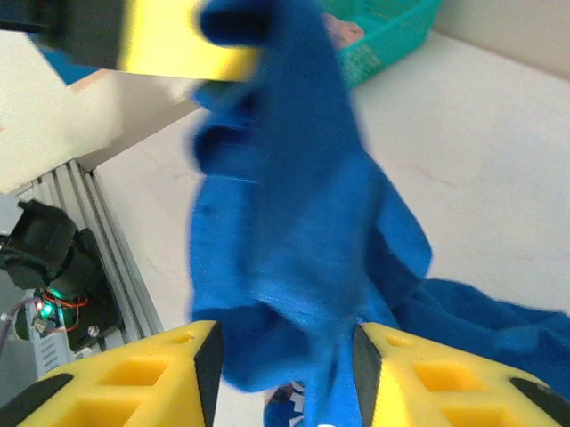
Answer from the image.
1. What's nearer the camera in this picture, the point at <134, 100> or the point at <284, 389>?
the point at <284, 389>
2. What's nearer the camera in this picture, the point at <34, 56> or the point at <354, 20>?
the point at <34, 56>
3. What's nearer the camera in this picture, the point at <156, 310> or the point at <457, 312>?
the point at <457, 312>
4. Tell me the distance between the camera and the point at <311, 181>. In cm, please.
approximately 10 centimetres
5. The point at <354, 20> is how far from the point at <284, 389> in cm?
approximately 77 centimetres
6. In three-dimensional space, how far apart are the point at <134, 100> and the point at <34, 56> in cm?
approximately 17 centimetres
